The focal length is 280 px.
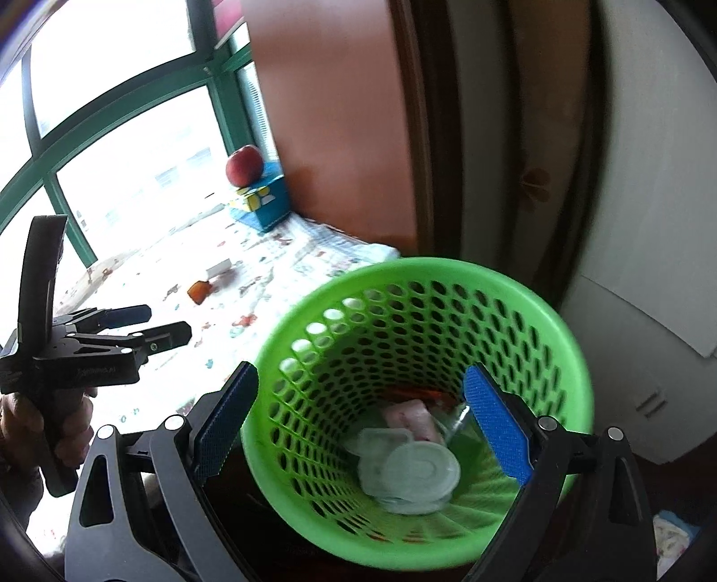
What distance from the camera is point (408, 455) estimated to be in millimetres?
281

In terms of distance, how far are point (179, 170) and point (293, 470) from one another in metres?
0.902

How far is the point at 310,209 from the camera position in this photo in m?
0.480

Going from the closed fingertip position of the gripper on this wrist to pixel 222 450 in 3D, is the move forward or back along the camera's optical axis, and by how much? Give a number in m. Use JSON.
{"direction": "back", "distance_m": 0.058}

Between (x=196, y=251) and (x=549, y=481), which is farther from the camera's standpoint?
(x=196, y=251)

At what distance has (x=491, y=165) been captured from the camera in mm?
408

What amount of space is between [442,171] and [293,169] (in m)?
0.269

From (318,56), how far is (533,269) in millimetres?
606

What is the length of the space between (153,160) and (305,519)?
0.946 metres

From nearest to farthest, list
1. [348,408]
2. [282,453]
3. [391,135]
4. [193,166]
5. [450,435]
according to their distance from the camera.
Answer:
[282,453], [391,135], [450,435], [348,408], [193,166]

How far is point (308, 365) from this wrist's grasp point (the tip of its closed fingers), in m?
0.148

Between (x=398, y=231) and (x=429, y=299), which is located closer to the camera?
(x=429, y=299)

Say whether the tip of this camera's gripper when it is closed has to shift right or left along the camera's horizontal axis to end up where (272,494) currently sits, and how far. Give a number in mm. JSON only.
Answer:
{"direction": "left", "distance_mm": 57}

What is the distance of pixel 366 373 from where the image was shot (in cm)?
34.7

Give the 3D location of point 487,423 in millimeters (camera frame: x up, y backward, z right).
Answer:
(-50, -86, 47)

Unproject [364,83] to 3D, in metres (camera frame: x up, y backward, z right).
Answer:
(0.217, -0.233, 0.004)

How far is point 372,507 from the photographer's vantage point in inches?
9.31

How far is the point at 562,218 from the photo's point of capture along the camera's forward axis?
1.500 ft

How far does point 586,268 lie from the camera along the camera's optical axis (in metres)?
0.361

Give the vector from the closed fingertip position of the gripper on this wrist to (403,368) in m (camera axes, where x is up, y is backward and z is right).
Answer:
(-0.073, -0.238, 0.058)

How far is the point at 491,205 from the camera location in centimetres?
47.1

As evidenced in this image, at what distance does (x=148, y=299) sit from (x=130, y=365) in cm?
45.3

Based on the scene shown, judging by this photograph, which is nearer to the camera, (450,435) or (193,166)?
(450,435)

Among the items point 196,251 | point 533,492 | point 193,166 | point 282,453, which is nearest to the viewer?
point 533,492

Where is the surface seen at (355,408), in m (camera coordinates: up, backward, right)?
(-0.167, -0.361, -0.008)

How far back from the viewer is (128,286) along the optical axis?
50.3 centimetres

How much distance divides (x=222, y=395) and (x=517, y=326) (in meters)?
0.252
